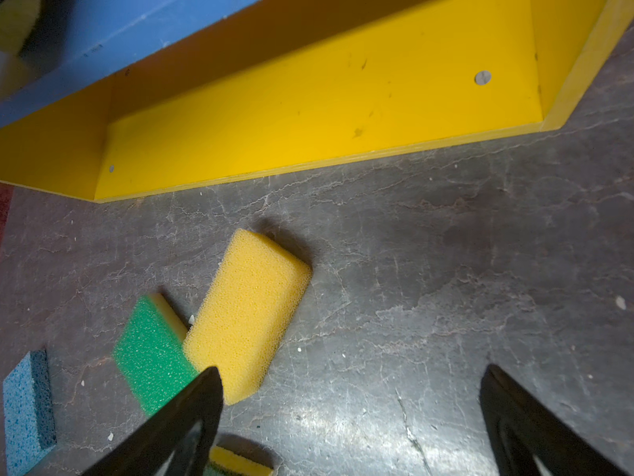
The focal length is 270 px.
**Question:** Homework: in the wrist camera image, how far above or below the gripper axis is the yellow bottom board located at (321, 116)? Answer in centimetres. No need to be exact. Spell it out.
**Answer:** Up by seven centimetres.

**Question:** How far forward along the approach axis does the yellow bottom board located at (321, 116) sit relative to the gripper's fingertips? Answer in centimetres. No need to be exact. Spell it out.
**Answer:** Eighteen centimetres.

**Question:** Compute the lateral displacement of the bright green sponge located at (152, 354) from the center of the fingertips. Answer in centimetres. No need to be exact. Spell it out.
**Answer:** Left by eighteen centimetres.

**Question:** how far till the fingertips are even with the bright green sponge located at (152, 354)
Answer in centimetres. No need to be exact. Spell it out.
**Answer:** Eleven centimetres.

